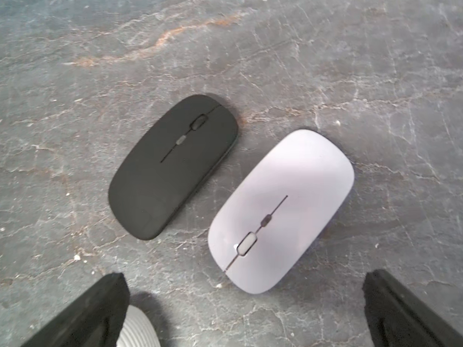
### how long the white mouse at (272, 217) in real life
I need it in mm. Just the number.
110

### The black mouse at (176, 154): how long? I need it in mm. Just the number.
110

### From this photo, how wide is the black mouse at (176, 154)? I need it in mm. Just the number.
58

### Would you mind estimating how wide the white mouse at (272, 217) is? I need it in mm. Just the number.
57

